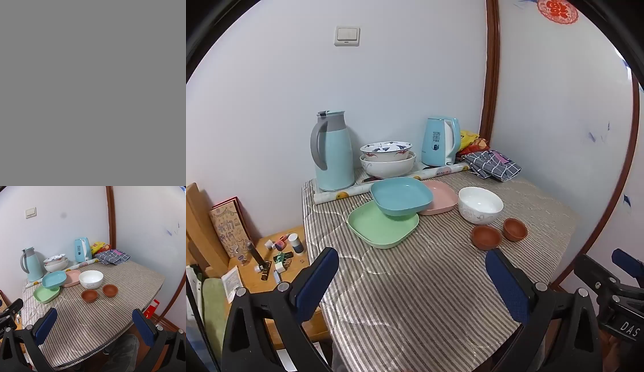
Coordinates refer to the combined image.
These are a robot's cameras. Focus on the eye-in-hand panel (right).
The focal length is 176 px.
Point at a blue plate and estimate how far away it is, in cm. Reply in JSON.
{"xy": [402, 197], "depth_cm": 44.7}
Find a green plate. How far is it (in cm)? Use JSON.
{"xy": [380, 229], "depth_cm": 39.2}
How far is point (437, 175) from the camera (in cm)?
63.8
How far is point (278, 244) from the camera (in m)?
0.48
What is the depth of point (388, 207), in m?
0.41
